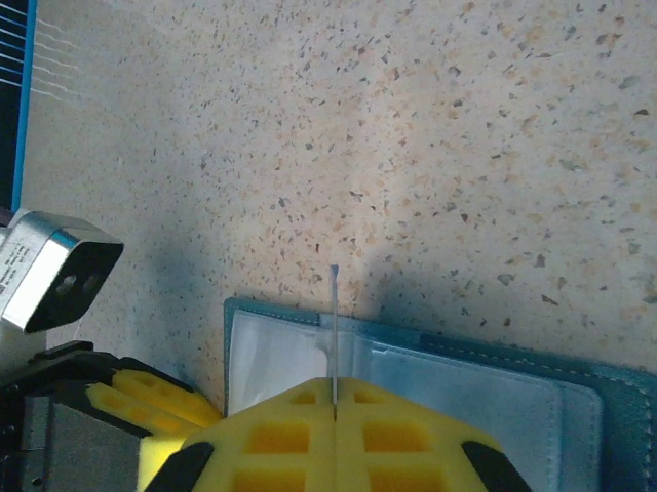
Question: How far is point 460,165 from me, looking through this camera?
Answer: 12cm

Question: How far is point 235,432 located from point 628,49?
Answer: 12cm

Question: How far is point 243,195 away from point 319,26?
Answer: 8cm

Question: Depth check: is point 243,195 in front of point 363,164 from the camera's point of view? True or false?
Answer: false

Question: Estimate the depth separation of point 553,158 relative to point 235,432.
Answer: 4cm

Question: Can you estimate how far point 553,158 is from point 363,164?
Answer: 6cm

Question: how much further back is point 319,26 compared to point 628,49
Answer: 7cm

